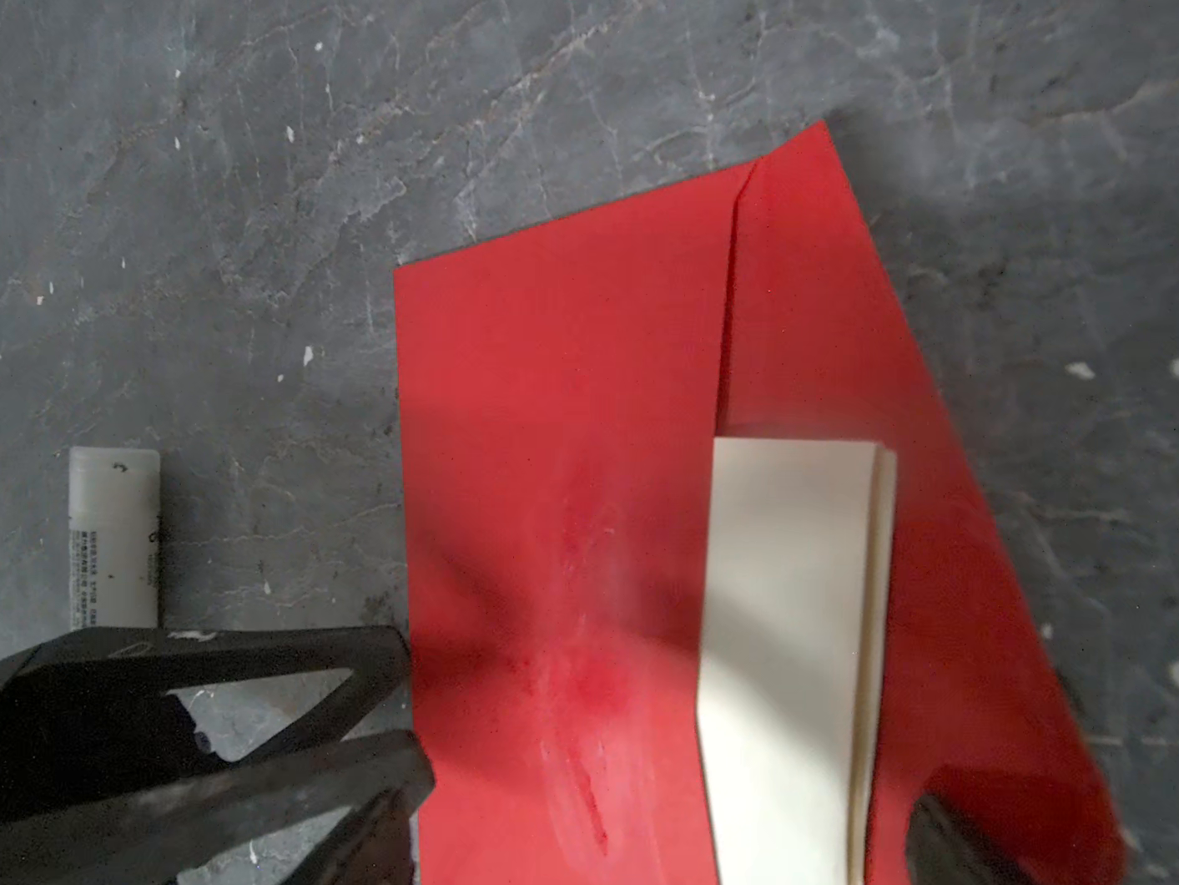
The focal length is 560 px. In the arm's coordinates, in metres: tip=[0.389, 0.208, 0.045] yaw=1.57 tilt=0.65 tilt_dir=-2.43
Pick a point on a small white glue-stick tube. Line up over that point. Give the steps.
Small white glue-stick tube: at (114, 479)
Going straight down, the gripper lands at: (716, 747)
Error right in the picture ~ -0.235 m
Error up in the picture ~ 0.059 m
Picture right, in the arm's axes = (cos(yaw), sin(yaw)) = (cos(1.57), sin(1.57)) = (0.001, 1.000)
Picture up, in the arm's axes = (-sin(yaw), cos(yaw)) = (-1.000, 0.001)
Move = error right * picture right + error up * picture up = -0.235 * (0.001, 1.000) + 0.059 * (-1.000, 0.001) = (-0.059, -0.235) m
Target = tip + move = (0.389, 0.208) + (-0.059, -0.235) = (0.330, -0.027) m
Distance to move = sqrt((-0.059)**2 + (-0.235)**2) = 0.242 m
Lined up to begin with (within 0.02 m)? 0.242 >= 0.02, so no
